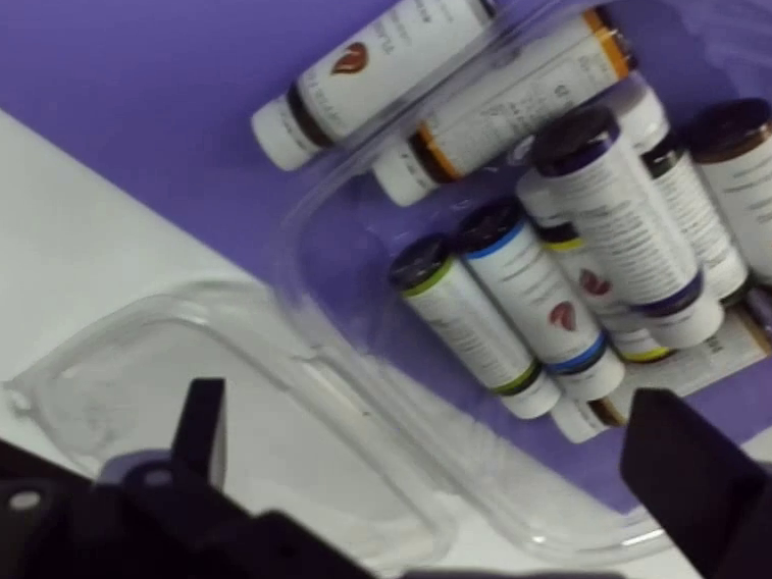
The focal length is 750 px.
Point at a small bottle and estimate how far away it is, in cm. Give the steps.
Position in the image: (373, 68)
Opposite edges: (354, 35), (399, 97)
Apparent size = √((399 − 354)² + (97 − 35)²) = 77 px
True size ≈ 2.2 cm
Depth = focal length × true size / apparent size = 750 × 2.2 / 77 = 21.4 cm
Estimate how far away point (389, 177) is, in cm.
23.8
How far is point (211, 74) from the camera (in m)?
0.25
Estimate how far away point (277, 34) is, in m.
0.24
